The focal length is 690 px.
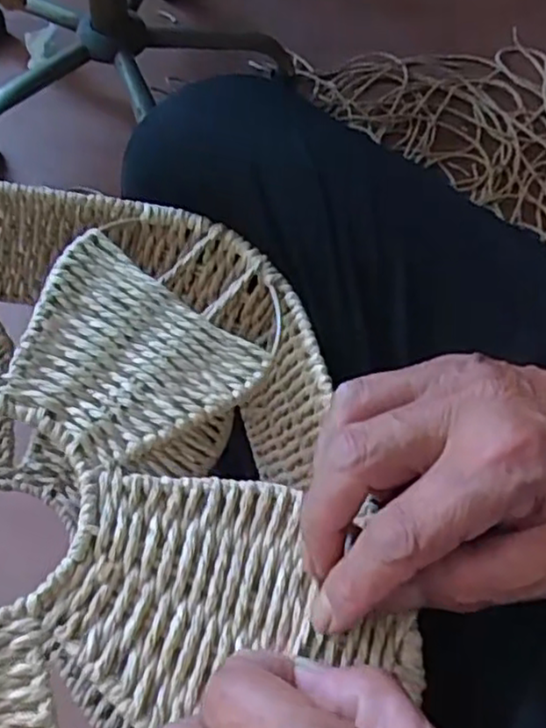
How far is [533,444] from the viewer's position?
0.253 m

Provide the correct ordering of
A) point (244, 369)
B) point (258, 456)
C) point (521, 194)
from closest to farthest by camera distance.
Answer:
1. point (244, 369)
2. point (258, 456)
3. point (521, 194)

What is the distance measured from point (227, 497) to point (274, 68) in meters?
0.798

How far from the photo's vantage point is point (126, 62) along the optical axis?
81.2 cm

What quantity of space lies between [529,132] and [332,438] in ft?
2.882

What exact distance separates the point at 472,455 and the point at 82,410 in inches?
6.19

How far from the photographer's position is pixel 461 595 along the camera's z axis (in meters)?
0.273

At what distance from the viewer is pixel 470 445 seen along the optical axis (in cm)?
25.8

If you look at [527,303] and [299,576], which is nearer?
[299,576]

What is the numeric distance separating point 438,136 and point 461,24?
423 mm

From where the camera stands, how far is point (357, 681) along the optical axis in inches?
9.75

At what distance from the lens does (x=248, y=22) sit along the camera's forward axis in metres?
1.066

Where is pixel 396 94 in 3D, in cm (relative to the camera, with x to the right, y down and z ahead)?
(17.8, -39.4, 101.1)

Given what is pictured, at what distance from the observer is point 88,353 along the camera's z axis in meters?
0.308

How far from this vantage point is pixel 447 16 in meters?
1.244

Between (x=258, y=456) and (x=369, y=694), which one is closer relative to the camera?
(x=369, y=694)

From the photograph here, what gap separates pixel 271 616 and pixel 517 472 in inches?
4.31

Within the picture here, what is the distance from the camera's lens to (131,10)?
0.838m

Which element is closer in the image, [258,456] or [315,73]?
[258,456]

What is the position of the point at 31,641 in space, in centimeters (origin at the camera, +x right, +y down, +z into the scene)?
(-8.8, 10.1, 25.1)

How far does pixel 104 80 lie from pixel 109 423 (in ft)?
2.586

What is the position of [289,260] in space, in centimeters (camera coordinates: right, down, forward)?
(0.8, -5.2, 35.1)

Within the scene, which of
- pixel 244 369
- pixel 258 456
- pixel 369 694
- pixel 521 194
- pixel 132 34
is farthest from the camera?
pixel 521 194
